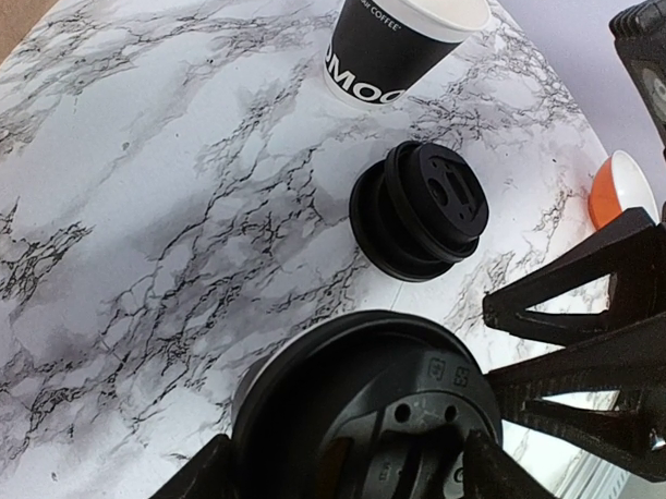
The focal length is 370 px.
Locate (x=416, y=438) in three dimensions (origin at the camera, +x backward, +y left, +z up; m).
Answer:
(-0.084, -0.021, -0.048)

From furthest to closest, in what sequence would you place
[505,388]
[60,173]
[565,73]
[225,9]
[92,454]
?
1. [565,73]
2. [225,9]
3. [60,173]
4. [92,454]
5. [505,388]

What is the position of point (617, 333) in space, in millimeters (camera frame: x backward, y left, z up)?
(-80, -80, -23)

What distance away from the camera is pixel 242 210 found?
215 mm

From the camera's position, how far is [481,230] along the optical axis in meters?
0.229

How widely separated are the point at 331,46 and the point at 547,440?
0.359 metres

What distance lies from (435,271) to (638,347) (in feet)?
0.546

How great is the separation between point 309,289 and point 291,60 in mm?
174

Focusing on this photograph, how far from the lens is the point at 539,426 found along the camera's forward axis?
0.328ft

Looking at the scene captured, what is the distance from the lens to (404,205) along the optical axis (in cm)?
20.9

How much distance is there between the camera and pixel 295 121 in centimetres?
24.3

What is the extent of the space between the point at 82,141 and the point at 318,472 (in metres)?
0.228

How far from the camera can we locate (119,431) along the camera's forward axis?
159mm

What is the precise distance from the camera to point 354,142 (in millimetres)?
255

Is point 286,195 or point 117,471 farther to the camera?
point 286,195

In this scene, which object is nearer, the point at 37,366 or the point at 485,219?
the point at 37,366

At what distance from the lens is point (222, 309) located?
19.6 centimetres
